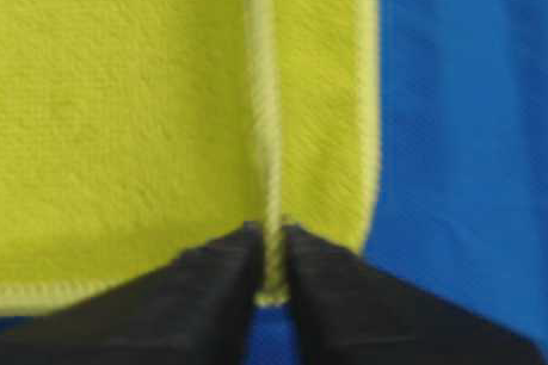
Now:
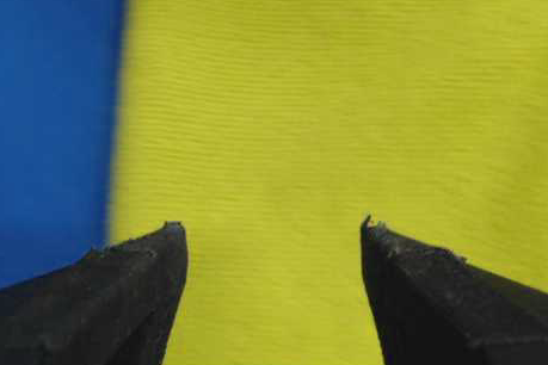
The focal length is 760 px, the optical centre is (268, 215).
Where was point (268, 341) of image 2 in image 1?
out of view
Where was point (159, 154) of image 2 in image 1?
out of view
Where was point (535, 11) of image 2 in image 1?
out of view
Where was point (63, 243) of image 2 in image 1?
out of view
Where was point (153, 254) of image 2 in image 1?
on the gripper
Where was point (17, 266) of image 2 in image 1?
out of view
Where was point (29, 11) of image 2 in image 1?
out of view
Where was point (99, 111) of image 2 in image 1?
out of view
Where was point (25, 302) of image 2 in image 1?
on the gripper
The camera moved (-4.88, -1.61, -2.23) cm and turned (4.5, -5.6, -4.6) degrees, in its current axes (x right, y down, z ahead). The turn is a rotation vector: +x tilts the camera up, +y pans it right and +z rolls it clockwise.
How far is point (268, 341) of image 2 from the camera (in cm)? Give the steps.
Match in image 1: out of view, so can't triangulate
Estimated depth ≈ 20.9 cm
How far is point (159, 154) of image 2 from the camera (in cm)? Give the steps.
Match in image 1: out of view, so can't triangulate
Estimated depth ≈ 22.1 cm
